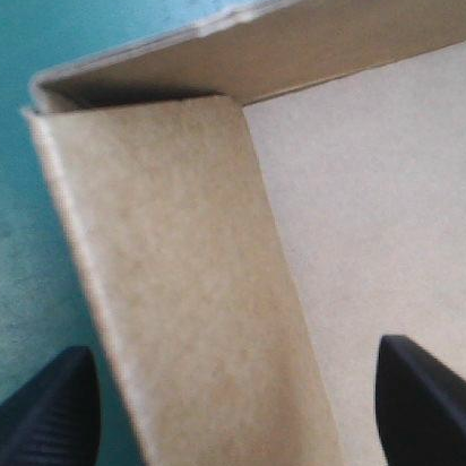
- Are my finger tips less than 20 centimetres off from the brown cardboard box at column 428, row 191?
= Yes.
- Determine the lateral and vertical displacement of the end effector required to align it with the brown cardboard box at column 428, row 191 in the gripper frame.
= 6.2 centimetres to the right and 2.1 centimetres up.
